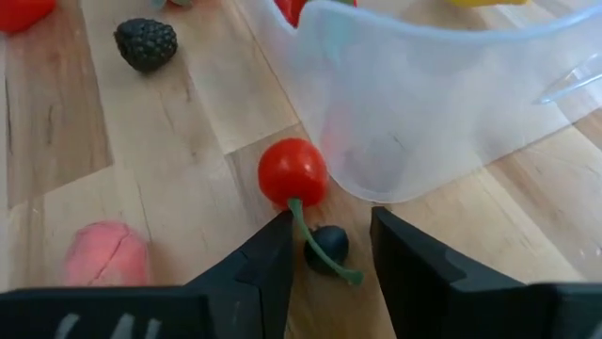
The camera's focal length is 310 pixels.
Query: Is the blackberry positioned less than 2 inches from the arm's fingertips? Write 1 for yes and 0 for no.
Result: 0
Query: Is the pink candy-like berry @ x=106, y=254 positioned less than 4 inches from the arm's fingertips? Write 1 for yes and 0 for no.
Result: 1
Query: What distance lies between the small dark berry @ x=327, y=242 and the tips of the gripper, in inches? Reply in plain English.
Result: Distance from the fingertips to the small dark berry @ x=327, y=242: 0.3 inches.
